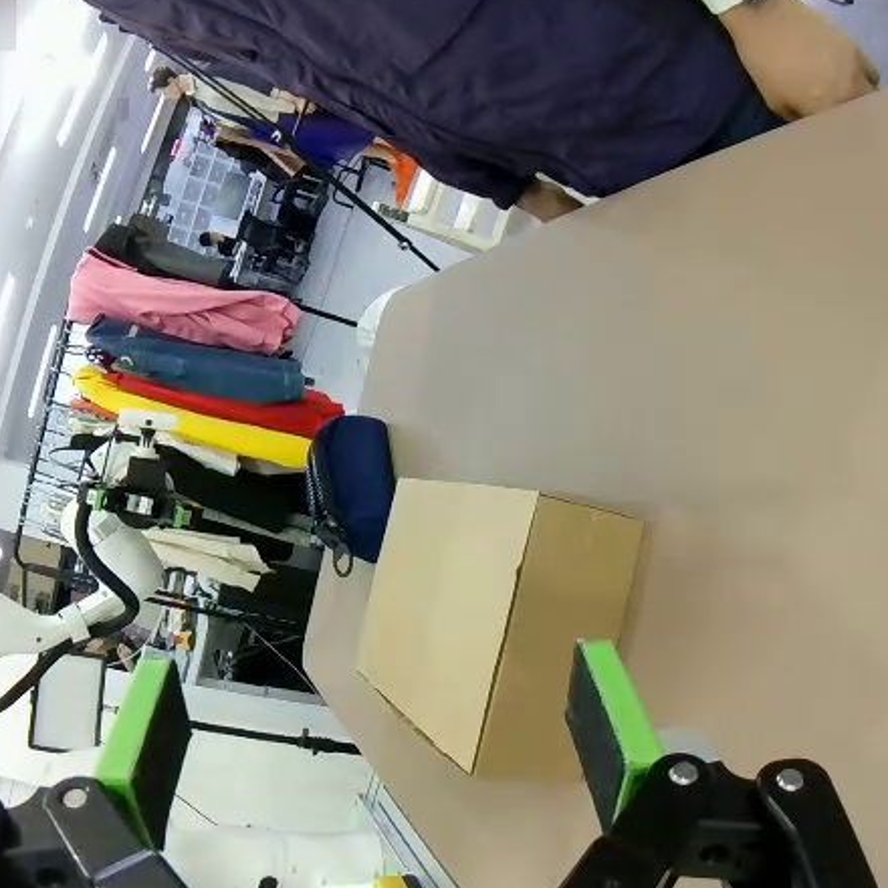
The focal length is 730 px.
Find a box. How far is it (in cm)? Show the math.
Position in the image: (493, 612)
Edges: (458, 766), (527, 491)
Span in the image = √((527 - 458)² + (766 - 491)²) = 284 px
Physical span ≈ 17.9 cm
Depth = focal length · physical span / span in the image = 730 · 17.9 / 284 = 46.0 cm
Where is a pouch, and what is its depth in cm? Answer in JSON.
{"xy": [352, 483], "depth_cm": 88.9}
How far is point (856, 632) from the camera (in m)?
0.28
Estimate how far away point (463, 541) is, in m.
0.51
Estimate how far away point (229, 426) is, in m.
2.00
